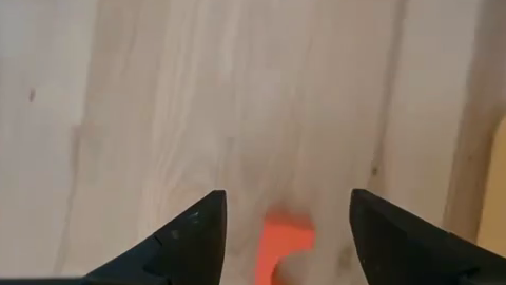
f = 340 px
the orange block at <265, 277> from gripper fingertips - 10 cm
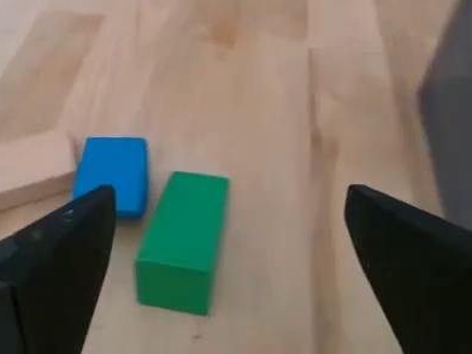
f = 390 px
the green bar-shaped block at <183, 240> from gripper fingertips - 5 cm
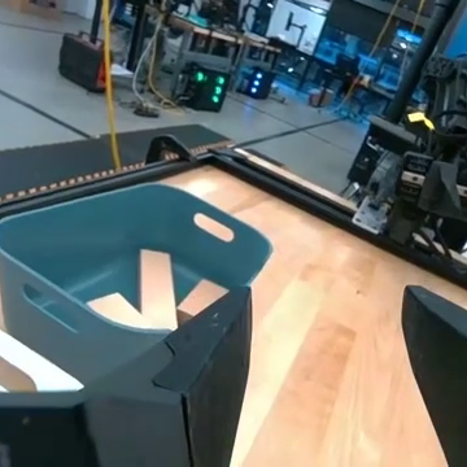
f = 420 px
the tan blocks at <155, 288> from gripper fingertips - 30 cm
